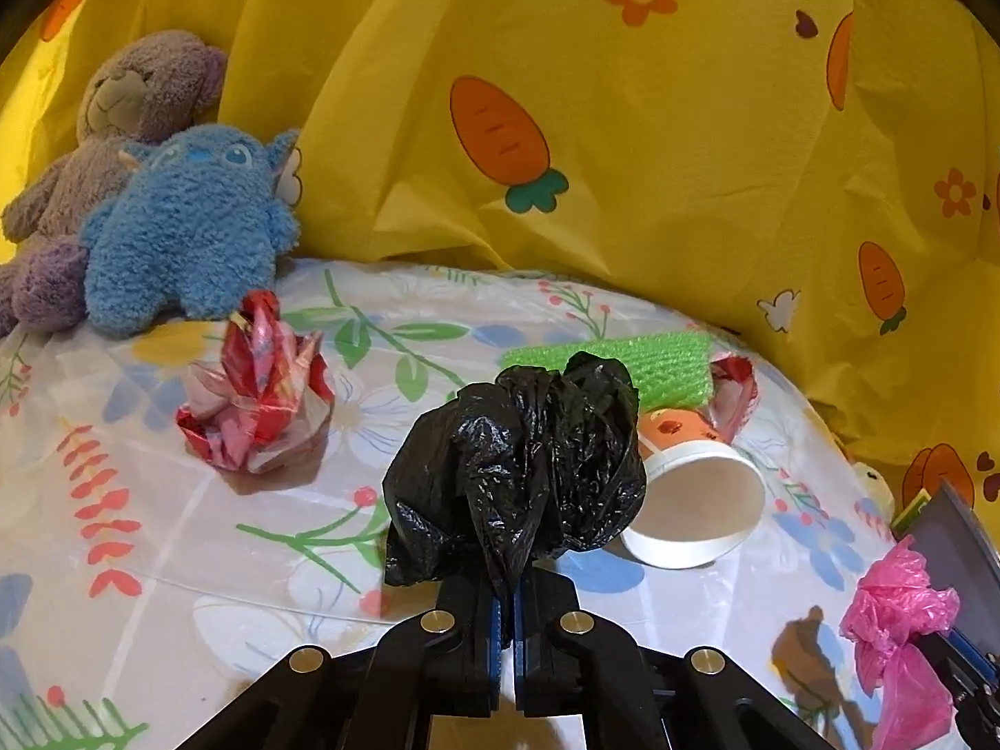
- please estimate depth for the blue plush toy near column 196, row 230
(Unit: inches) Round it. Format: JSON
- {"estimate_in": 8}
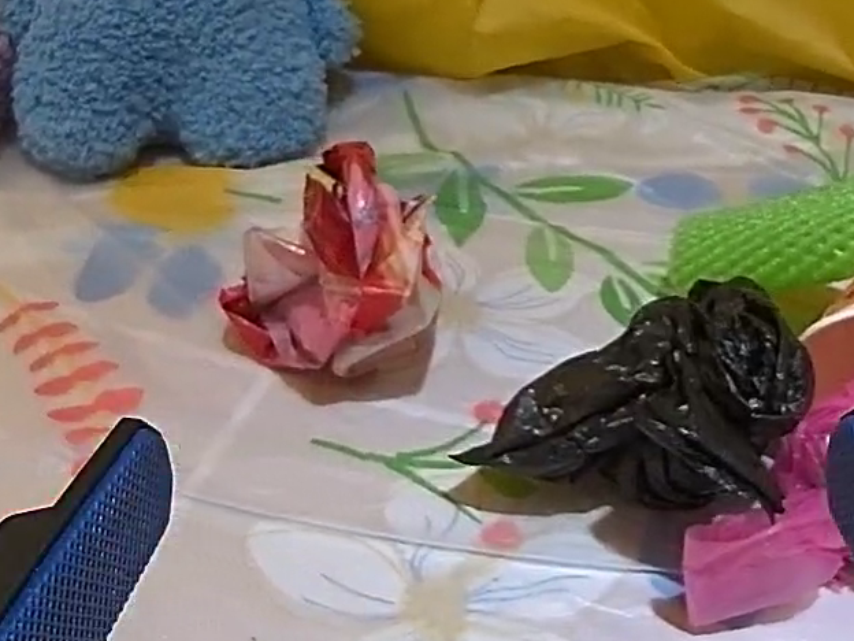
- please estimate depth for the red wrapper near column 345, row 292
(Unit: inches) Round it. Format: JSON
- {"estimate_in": 10}
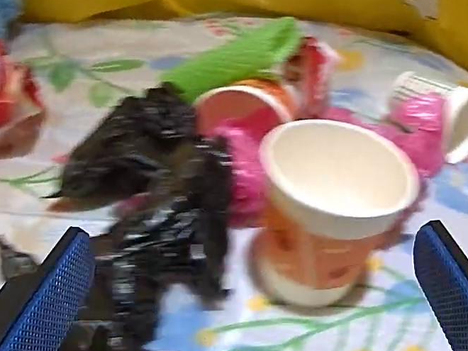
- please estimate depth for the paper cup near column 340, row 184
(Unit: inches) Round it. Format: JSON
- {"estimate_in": 8}
